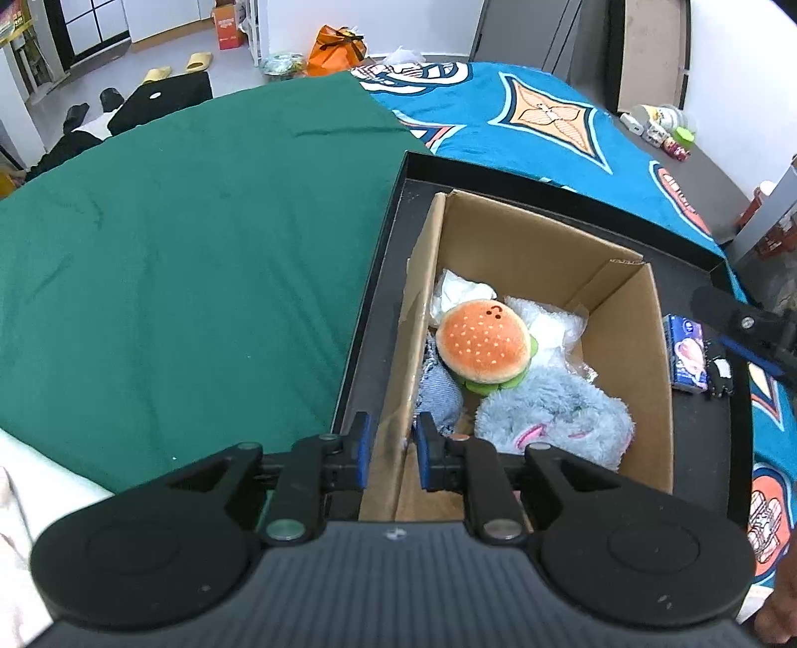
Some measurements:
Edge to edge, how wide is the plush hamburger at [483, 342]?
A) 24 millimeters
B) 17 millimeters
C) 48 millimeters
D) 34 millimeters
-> C) 48 millimeters
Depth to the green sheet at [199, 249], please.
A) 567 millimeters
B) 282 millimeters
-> B) 282 millimeters
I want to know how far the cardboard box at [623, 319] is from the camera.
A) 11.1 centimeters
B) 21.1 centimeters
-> B) 21.1 centimeters
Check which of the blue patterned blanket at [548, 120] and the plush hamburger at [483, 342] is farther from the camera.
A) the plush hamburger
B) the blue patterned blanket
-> B) the blue patterned blanket
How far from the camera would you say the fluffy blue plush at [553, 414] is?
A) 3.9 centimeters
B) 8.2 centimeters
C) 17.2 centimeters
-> C) 17.2 centimeters
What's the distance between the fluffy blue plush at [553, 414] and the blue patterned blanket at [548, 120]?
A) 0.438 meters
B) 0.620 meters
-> A) 0.438 meters
